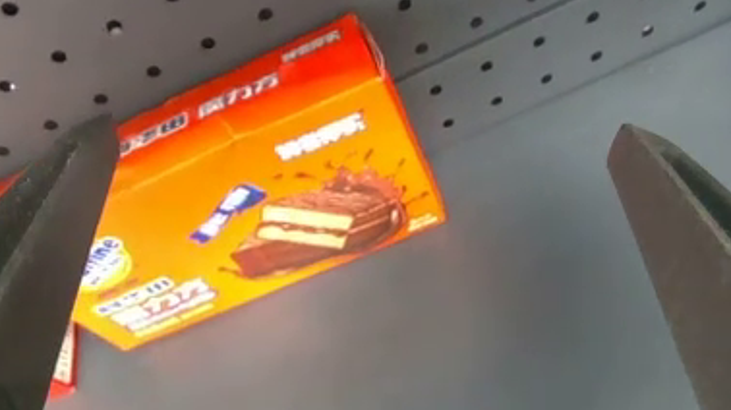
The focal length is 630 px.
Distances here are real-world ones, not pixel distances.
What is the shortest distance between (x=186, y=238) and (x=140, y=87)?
6.3 centimetres

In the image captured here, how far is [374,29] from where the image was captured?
0.250 metres

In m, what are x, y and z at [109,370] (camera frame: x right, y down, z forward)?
(-0.126, 0.081, 0.302)

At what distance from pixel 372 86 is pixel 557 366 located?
0.125m

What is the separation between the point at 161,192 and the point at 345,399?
0.367 feet

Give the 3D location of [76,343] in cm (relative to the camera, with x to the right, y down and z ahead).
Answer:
(-14.9, 7.1, 31.5)

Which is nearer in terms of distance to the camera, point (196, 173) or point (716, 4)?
point (196, 173)

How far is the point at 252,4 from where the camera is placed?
0.227 meters

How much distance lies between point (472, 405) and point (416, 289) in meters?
0.054

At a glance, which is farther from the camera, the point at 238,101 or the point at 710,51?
the point at 710,51

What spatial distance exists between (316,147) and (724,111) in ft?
0.593

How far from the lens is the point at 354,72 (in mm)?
218

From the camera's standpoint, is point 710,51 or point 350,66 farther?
point 710,51

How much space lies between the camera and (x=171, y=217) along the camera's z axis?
243 millimetres

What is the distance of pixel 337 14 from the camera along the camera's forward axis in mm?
240

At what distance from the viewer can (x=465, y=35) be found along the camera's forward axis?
264mm

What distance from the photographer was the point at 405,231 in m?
0.285

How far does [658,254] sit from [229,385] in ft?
0.695

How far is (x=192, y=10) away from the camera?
8.74 inches

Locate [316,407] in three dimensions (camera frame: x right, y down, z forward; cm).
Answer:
(-2.1, 8.3, 26.2)

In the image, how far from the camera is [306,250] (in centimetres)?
27.9
